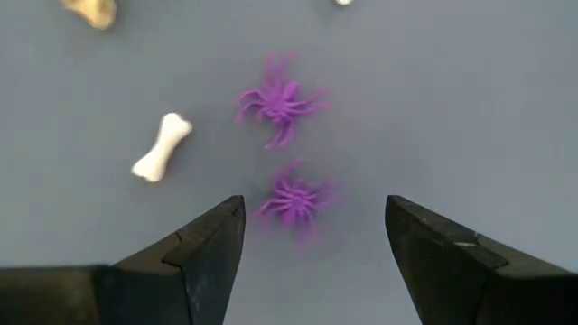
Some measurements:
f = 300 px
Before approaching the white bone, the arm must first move 56 mm left and 23 mm up.
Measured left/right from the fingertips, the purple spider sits 8 mm left.
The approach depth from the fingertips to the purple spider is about 10 mm.
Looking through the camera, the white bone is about 107 mm away.
